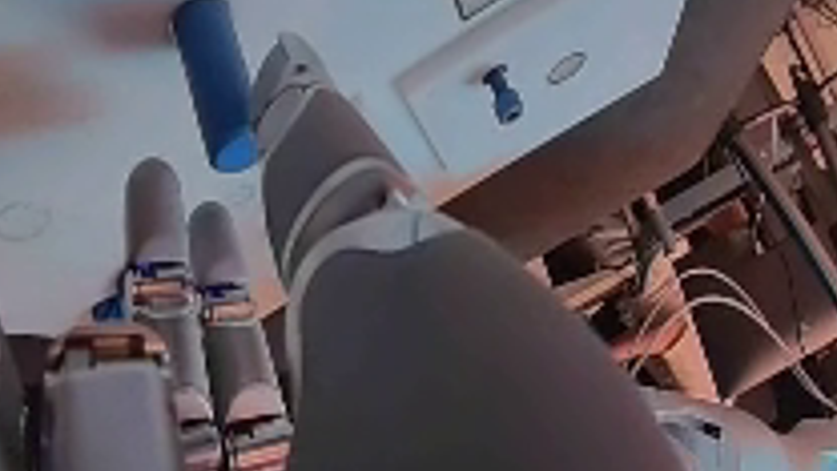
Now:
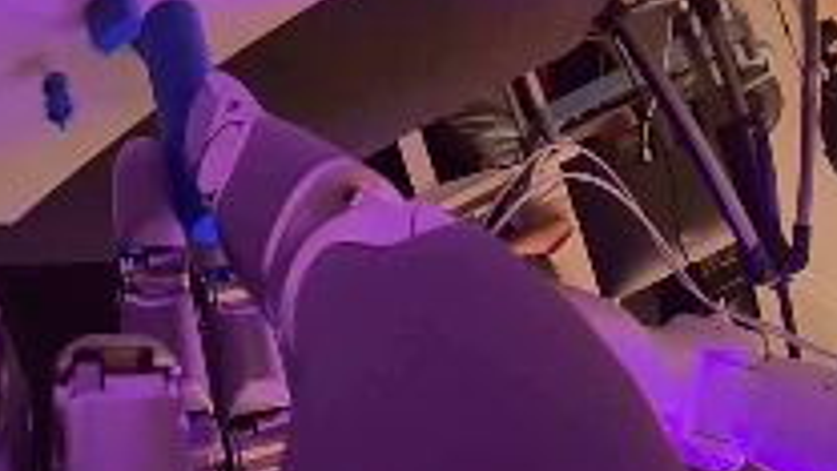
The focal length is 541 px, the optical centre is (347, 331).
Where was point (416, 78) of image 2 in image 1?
[554, 205]
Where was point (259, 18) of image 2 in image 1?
[458, 184]
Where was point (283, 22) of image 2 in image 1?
[475, 187]
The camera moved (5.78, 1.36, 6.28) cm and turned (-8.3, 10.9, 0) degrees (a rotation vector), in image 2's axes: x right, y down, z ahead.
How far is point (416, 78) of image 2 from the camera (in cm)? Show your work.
Match in image 1: (554, 205)
Lens distortion: too large to triangulate
Depth by eye ≈ 50.1 cm
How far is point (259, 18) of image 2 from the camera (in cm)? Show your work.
Match in image 1: (458, 184)
Lens distortion: too large to triangulate
Depth by eye ≈ 28.5 cm
